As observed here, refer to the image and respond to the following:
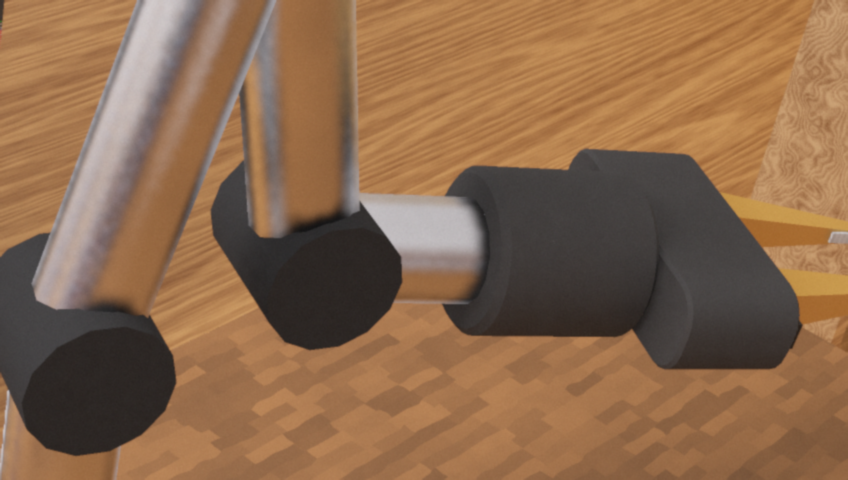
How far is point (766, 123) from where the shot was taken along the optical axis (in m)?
3.180

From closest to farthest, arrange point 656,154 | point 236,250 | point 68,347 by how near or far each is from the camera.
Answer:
point 68,347 < point 236,250 < point 656,154

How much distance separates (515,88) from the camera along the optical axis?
311.5cm

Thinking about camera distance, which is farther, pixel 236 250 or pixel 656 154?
pixel 656 154

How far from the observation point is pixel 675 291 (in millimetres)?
809

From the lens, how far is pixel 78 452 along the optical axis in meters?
0.720

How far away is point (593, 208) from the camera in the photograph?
811mm

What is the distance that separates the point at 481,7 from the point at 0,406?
1372mm

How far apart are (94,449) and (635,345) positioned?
453 mm

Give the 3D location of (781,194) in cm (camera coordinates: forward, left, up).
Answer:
(245.8, -43.4, 5.5)

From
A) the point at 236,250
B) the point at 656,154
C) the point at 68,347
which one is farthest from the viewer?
the point at 656,154

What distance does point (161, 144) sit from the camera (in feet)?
2.213

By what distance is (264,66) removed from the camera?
0.700 metres

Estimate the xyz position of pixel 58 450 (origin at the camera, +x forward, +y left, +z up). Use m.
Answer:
(0.716, 0.129, -0.074)

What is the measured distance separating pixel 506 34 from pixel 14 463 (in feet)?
8.465

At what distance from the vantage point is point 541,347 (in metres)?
1.090

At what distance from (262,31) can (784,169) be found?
6.031ft

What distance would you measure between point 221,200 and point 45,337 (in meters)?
0.121

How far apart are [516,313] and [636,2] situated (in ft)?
8.964

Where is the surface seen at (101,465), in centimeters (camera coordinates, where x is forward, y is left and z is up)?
(74.4, 11.9, -8.3)

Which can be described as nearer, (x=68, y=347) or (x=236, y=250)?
(x=68, y=347)

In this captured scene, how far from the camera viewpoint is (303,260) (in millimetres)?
754
